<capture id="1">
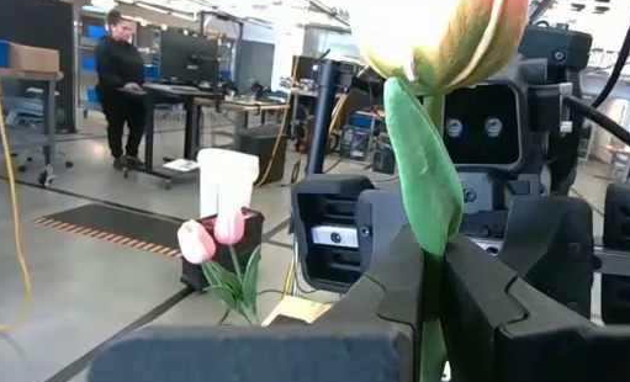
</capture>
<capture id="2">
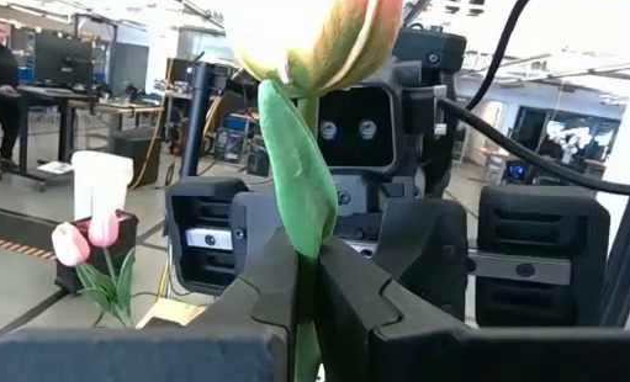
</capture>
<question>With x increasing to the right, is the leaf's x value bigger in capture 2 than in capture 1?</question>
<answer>no</answer>
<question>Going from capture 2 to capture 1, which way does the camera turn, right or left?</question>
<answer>left</answer>
